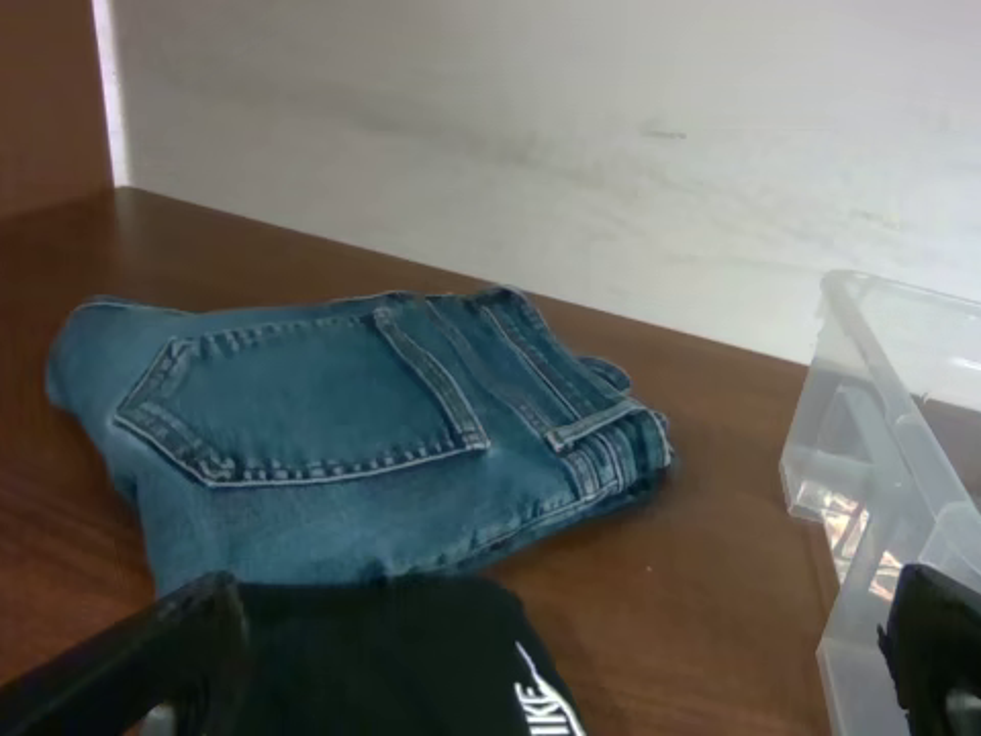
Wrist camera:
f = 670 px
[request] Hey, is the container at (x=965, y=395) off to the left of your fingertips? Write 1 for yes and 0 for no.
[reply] 0
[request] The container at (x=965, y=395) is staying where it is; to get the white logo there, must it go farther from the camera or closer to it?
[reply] Farther.
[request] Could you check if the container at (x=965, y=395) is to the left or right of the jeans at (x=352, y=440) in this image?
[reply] Right.
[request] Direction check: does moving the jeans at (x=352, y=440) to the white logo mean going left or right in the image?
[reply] Right.
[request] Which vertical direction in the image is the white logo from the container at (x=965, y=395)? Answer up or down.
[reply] Down.
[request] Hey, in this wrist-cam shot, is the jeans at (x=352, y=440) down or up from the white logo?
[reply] Up.
